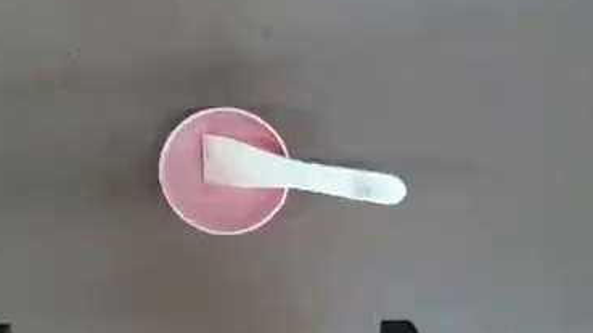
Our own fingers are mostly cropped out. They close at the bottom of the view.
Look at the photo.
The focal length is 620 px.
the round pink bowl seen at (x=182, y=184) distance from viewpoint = 587 millimeters
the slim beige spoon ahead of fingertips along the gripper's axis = 390 millimeters
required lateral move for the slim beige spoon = right
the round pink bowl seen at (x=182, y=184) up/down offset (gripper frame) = 66 millimeters down
